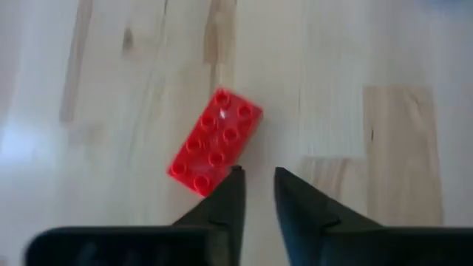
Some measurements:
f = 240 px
The displacement from the fingertips to the red block @ (215, 140) in the end-effector frame is two centimetres left, zero centimetres up and four centimetres forward.
